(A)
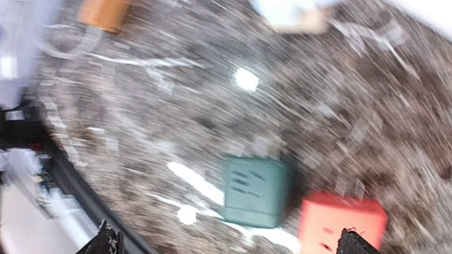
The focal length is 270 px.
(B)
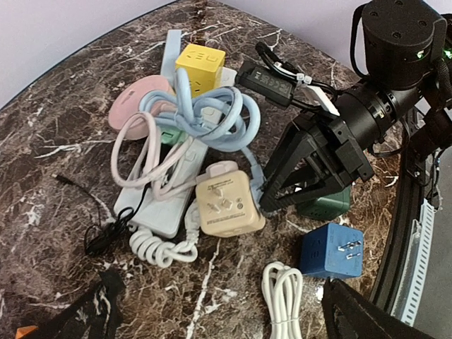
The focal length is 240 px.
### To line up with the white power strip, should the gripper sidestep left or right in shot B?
left

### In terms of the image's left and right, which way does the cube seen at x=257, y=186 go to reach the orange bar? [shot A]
left

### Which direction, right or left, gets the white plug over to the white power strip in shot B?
left

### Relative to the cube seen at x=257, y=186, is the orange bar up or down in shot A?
up

